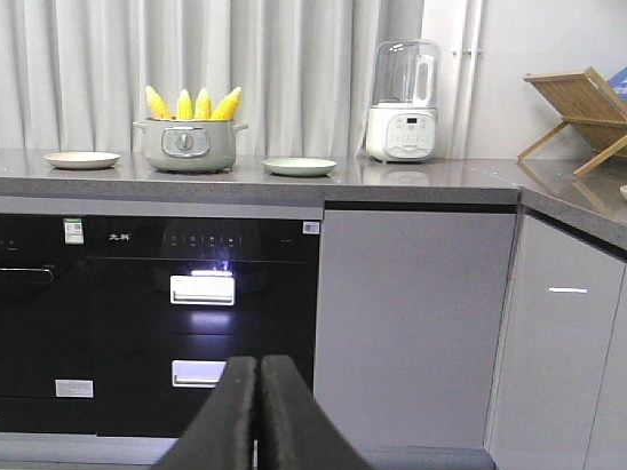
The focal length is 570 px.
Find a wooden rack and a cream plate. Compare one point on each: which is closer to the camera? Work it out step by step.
Wooden rack: pixel (580, 108), depth ~ 165.0 cm
Cream plate: pixel (81, 160), depth ~ 148.6 cm
Comparison: 148.6 < 165.0
Answer: cream plate
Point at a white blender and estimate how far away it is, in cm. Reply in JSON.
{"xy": [402, 103], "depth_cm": 179.4}
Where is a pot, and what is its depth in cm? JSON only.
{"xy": [188, 145], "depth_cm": 141.0}
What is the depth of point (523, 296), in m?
1.327
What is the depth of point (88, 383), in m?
1.532
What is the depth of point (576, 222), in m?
1.092
